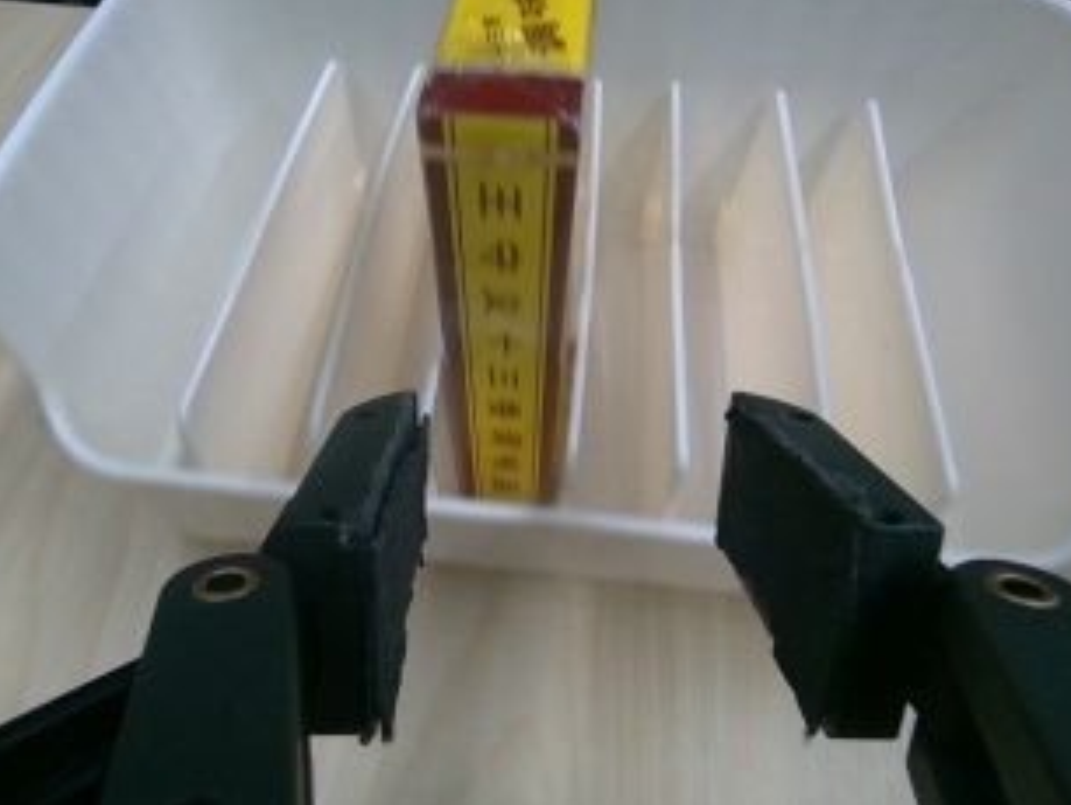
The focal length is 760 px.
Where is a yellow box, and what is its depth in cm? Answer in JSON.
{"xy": [502, 271], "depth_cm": 13.9}
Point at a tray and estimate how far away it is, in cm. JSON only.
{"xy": [85, 250], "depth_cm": 17.4}
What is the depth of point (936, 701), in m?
0.070
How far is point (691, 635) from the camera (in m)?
0.192
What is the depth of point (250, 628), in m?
0.062
